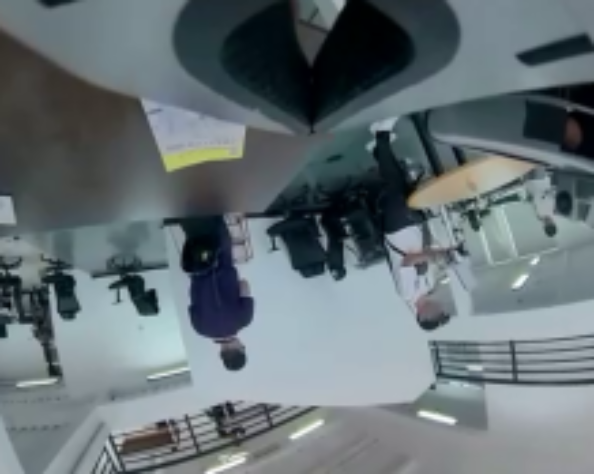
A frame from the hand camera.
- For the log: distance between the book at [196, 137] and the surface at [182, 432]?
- 5.31 m.
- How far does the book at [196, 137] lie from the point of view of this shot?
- 0.49 m.
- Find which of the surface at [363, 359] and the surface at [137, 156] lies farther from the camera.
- The surface at [363, 359].
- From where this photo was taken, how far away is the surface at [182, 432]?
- 3.46 m.
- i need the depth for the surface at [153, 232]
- 3.14 m.
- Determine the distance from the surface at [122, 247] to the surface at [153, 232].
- 0.83 m.
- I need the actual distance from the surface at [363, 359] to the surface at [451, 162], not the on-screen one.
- 3.34 m.
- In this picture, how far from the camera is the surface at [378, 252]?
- 3.16 m.
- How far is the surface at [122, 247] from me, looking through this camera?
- 3.37 m.
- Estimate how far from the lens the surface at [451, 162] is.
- 3.01 m.
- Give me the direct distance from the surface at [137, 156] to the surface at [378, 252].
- 3.09 m.
